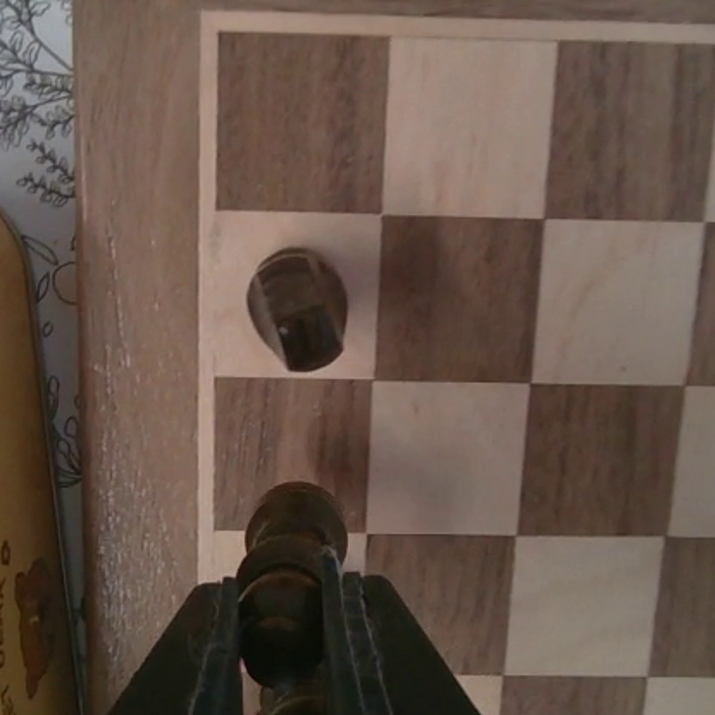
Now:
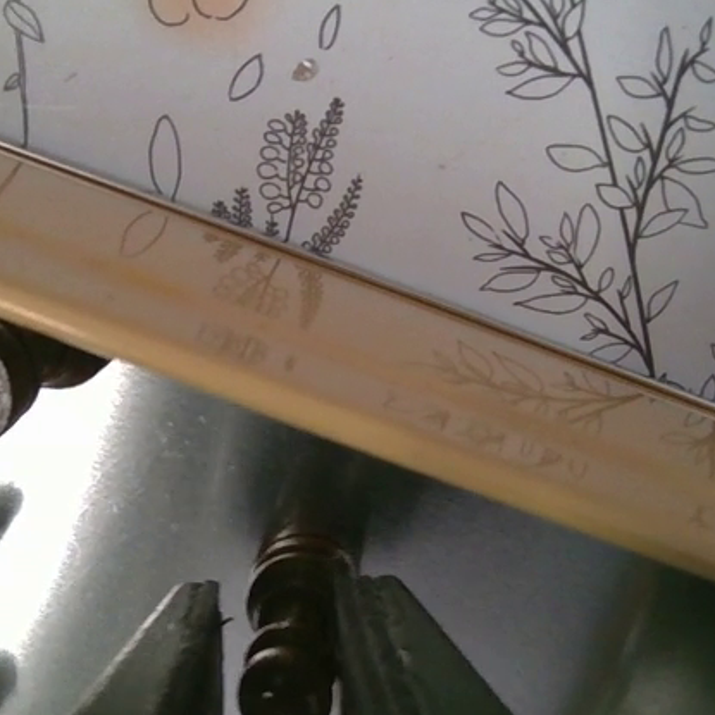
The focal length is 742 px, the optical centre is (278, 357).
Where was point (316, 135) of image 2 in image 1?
out of view
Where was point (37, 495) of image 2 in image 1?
out of view
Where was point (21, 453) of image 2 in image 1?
out of view
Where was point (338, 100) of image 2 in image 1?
out of view
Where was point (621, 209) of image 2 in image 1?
out of view
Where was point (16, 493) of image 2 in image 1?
out of view
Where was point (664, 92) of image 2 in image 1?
out of view
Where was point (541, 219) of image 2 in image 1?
out of view
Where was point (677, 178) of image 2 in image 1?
out of view
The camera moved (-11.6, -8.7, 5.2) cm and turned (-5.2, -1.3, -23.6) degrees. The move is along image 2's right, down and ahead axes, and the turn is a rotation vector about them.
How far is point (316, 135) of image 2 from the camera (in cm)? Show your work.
In image 1: out of view, so can't triangulate
Depth ~ 9.6 cm
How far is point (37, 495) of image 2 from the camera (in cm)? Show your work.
In image 1: out of view, so can't triangulate
Depth ~ 10.9 cm
